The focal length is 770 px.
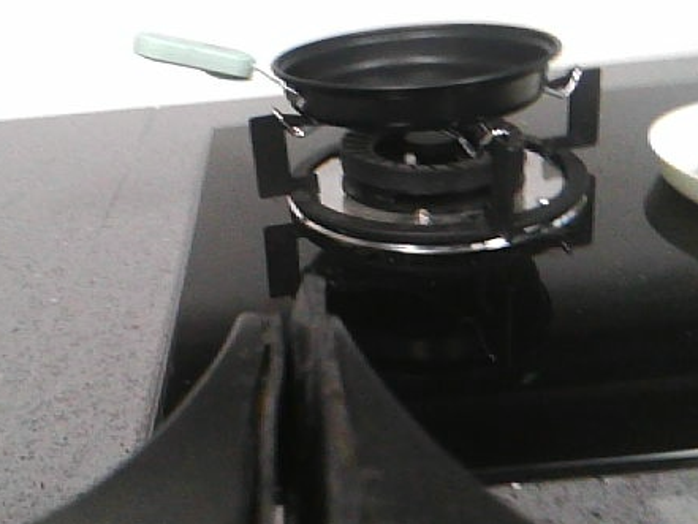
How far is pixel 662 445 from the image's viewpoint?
0.277 meters

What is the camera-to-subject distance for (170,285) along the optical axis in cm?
40.4

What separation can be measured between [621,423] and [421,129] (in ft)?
0.563

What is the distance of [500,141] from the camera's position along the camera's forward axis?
0.368 meters

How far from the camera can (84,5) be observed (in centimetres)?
66.0

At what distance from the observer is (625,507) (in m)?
0.256

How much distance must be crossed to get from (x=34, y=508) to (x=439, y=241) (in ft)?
0.733

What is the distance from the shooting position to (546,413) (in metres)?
0.294

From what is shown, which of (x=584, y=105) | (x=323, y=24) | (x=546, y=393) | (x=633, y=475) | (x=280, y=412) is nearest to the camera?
(x=280, y=412)

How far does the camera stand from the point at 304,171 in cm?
45.9

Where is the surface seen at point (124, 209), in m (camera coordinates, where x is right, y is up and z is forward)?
(-0.147, 0.034, 0.498)

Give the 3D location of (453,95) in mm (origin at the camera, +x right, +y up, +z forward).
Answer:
(51, 81, 378)

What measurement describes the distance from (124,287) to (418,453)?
0.347 m

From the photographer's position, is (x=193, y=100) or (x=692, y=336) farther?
(x=193, y=100)

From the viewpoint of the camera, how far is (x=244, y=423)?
3.38 inches

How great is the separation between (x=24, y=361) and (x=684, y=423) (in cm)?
27.1

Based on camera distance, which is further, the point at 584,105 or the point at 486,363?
the point at 584,105

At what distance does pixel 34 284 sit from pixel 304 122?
173mm

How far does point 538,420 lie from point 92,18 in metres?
0.550

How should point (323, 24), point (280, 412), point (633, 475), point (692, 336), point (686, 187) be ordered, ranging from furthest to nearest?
point (323, 24) → point (686, 187) → point (692, 336) → point (633, 475) → point (280, 412)

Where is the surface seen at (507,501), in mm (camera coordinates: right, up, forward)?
(50, -76, 262)

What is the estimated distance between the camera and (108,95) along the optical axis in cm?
70.3
